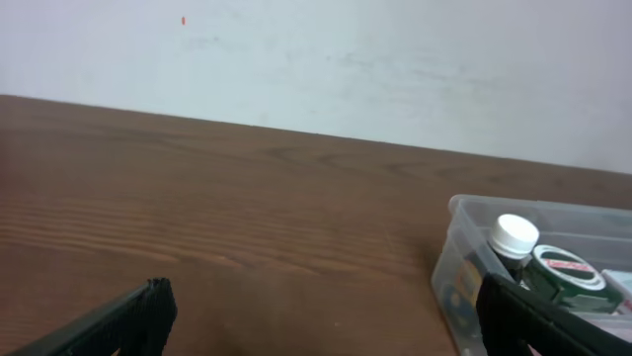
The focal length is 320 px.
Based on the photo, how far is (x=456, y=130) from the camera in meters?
0.612

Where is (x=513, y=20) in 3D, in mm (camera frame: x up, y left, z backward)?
(254, -312, -508)

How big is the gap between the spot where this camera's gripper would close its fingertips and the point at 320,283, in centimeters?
22.7

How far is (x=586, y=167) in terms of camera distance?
66.2 cm

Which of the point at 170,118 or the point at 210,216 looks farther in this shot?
the point at 170,118

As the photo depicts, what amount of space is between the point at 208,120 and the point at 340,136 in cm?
24.7

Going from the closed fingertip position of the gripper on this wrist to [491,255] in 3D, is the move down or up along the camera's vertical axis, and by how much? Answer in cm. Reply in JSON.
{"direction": "down", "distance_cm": 2.1}

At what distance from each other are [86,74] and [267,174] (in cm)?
37.5

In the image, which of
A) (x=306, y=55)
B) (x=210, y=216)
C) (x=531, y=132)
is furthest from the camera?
(x=531, y=132)

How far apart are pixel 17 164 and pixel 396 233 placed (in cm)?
48.4

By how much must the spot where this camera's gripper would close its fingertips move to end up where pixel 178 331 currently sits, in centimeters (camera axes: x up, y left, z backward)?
(-8.6, 10.9, -15.5)

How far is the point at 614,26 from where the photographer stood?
0.517m

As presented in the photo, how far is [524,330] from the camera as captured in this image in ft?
0.242

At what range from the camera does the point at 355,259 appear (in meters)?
0.347

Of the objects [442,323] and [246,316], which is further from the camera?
[442,323]

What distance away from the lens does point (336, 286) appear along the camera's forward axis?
0.312m

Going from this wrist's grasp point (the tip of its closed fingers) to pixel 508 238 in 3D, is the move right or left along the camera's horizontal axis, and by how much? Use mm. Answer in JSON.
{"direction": "right", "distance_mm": 139}

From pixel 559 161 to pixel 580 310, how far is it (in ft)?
1.650

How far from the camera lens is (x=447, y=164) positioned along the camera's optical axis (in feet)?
1.918

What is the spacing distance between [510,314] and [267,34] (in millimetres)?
527

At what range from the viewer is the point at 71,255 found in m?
0.296

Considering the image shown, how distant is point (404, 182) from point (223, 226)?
288mm

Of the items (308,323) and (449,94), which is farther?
(449,94)

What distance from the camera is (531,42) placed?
527 mm

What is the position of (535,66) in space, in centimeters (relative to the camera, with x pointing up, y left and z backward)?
(19.4, -37.6, -54.8)

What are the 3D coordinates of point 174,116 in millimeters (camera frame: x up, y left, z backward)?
(115, 265, -588)

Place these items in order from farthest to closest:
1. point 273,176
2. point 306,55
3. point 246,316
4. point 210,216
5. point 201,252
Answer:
point 306,55 > point 273,176 > point 210,216 > point 201,252 > point 246,316
